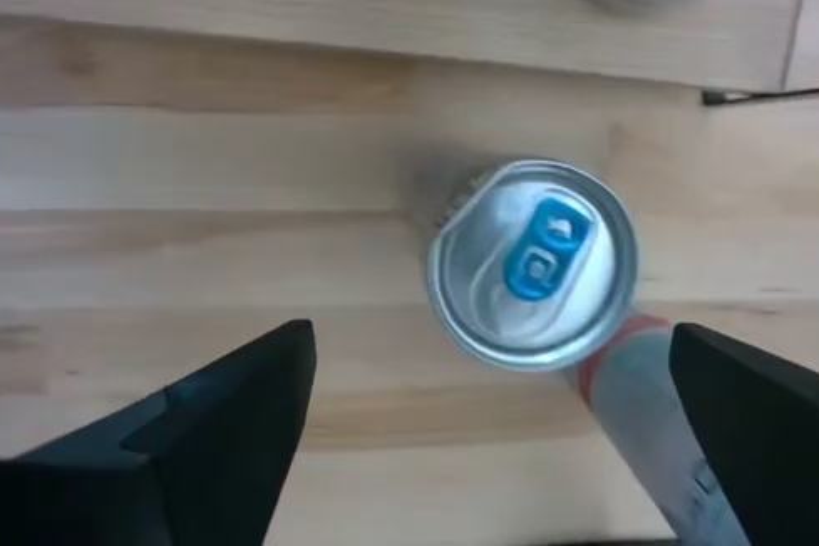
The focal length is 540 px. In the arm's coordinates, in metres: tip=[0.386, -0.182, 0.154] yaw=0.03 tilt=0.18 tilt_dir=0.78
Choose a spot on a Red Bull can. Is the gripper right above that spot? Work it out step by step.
Red Bull can: at (533, 262)
Going straight down, the gripper lands at: (475, 307)
Gap right in the image: about 0.013 m
Gap up in the image: about 0.011 m
Image right, in the arm's axes = (cos(yaw), sin(yaw)) = (cos(0.03), sin(0.03)) = (1.000, 0.030)
Image up, in the arm's axes = (-sin(yaw), cos(yaw)) = (-0.030, 1.000)
Move = gap right * image right + gap up * image up = 0.013 * (1.000, 0.030) + 0.011 * (-0.030, 1.000) = (0.013, 0.011) m
New position = tip + move = (0.386, -0.182) + (0.013, 0.011) = (0.399, -0.171) m
Distance to move = sqrt(0.013^2 + 0.011^2) = 0.017 m
Lined up (within 0.02 m)? 0.017 < 0.02, so yes
